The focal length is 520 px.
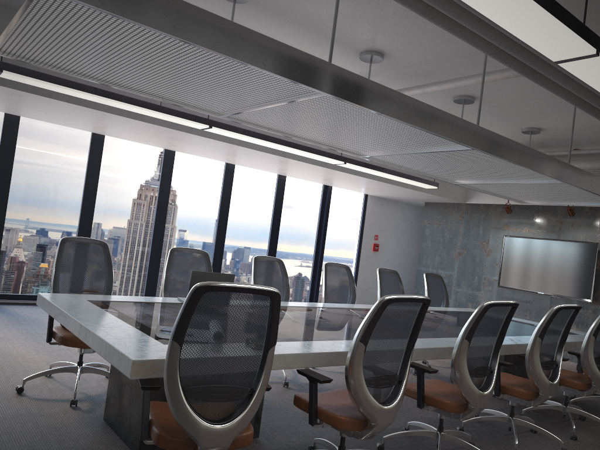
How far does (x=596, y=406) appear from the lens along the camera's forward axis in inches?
223

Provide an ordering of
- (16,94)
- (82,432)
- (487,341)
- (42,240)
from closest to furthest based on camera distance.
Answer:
1. (82,432)
2. (487,341)
3. (16,94)
4. (42,240)

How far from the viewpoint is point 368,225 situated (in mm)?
11315

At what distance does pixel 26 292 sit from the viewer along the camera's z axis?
7.30 metres

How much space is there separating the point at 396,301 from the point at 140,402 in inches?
63.8

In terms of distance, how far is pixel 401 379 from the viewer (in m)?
2.94

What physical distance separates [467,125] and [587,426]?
3.07 m

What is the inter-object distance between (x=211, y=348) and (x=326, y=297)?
12.5 feet

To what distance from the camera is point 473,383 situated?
3.47 meters

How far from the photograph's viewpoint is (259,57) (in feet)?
9.48

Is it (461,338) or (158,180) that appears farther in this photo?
(158,180)

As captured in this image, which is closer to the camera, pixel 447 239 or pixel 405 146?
pixel 405 146

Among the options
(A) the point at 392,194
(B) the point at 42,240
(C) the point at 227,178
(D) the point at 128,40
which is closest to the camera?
(D) the point at 128,40

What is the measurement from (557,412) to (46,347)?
515cm

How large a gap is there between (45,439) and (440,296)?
540 cm

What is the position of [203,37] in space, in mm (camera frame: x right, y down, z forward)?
(-499, -966, 2674)

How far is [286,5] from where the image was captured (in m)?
4.44

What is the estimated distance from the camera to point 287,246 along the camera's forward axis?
33.1ft

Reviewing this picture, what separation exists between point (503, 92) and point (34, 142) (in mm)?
6177

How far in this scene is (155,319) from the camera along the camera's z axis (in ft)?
11.1

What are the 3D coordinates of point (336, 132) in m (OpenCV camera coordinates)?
(0.31, -0.78, 4.37)

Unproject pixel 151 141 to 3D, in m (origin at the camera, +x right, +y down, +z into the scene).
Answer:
(-2.18, -1.23, 7.63)

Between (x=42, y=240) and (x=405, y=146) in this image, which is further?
(x=42, y=240)
